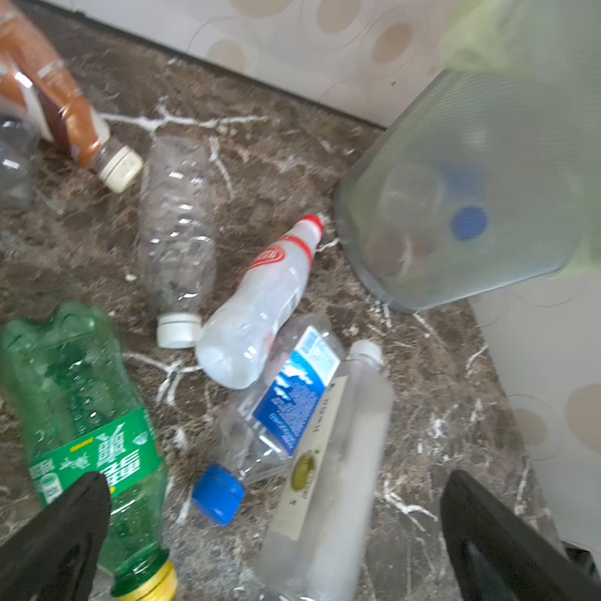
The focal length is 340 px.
[request] Which way should the gripper drift, right or left, to bump into the green bottle at (65, 382)?
[reply] Left.
[request] Suppose the image is rotated so its right edge becomes the top edge. Would the green bottle at (65, 382) be above or below the blue cap at (219, 491)?
[reply] Below.
